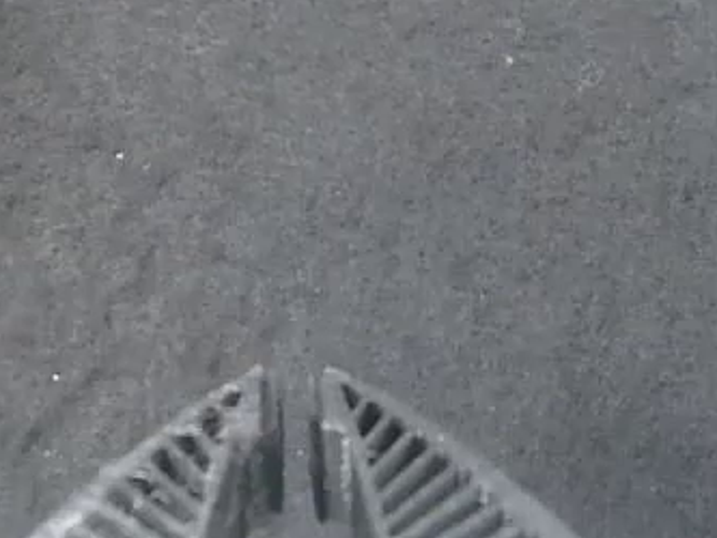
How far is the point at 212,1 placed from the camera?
0.238 m

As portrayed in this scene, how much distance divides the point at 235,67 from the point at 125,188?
39mm

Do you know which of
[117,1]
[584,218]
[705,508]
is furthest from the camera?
[117,1]

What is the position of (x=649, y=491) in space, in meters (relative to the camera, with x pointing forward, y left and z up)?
(0.181, -0.054, -0.041)

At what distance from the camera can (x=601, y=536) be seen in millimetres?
177

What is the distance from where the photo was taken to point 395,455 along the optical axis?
0.118 meters

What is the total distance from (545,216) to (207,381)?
7.9 centimetres

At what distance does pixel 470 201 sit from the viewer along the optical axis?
0.687 ft

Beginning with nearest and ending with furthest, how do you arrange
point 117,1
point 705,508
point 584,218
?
point 705,508 → point 584,218 → point 117,1

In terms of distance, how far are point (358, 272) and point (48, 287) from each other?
0.065 m

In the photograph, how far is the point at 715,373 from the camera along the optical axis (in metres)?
0.190

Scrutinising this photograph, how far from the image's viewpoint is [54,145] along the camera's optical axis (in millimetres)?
221

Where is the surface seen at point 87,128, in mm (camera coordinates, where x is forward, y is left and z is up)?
(223, 62, 32)

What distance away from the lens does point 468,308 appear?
0.198 m

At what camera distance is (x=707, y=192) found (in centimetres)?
20.8

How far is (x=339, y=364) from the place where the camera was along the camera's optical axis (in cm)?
19.4

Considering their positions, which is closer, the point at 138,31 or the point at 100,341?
the point at 100,341

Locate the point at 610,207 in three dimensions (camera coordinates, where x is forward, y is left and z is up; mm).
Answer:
(207, -54, 13)

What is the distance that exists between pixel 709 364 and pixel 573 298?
0.029 metres

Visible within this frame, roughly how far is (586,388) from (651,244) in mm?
35

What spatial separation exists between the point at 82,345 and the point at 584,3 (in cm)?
13.9

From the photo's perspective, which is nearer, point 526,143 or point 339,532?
point 339,532

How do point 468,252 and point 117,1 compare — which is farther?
point 117,1
